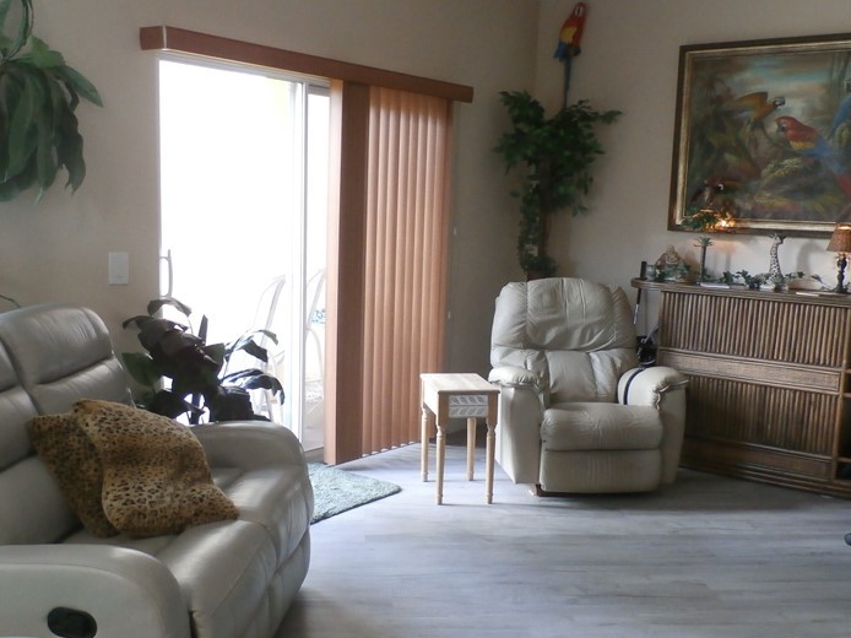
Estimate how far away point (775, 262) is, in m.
4.738
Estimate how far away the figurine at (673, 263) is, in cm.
507.2
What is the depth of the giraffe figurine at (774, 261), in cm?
478.3
